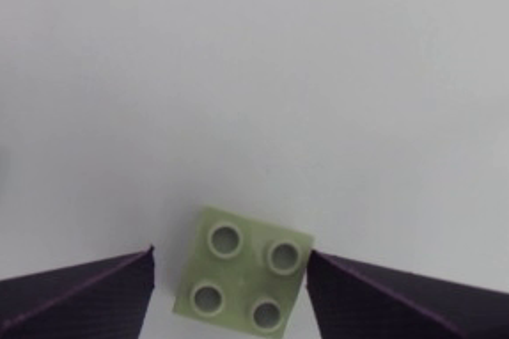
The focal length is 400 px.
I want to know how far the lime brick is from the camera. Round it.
~10 cm
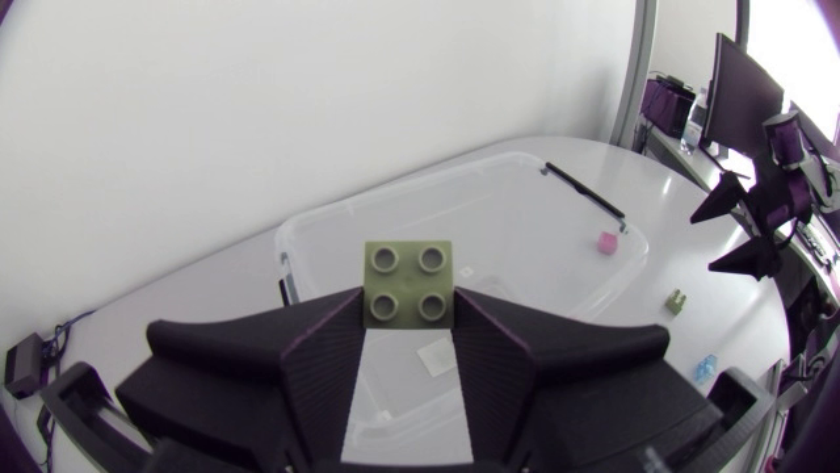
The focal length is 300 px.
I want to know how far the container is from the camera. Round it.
~24 cm
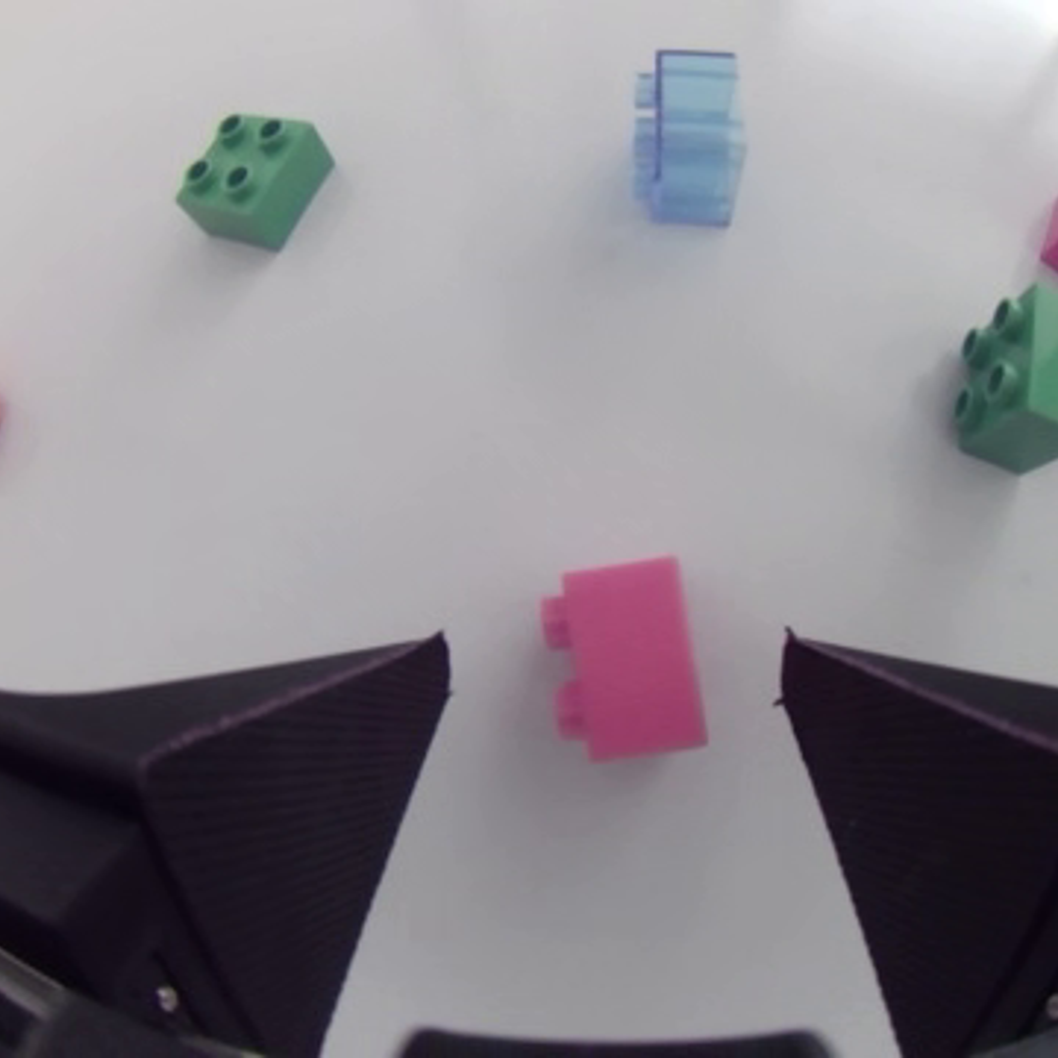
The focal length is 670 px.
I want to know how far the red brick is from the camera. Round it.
~10 cm
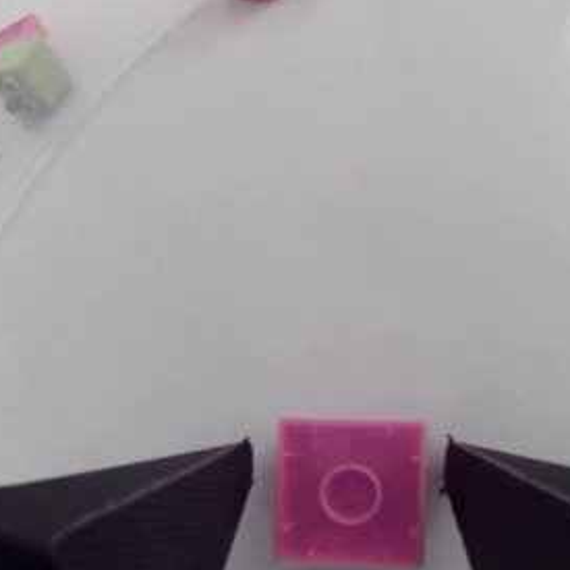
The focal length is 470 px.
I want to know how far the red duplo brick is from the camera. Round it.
~10 cm
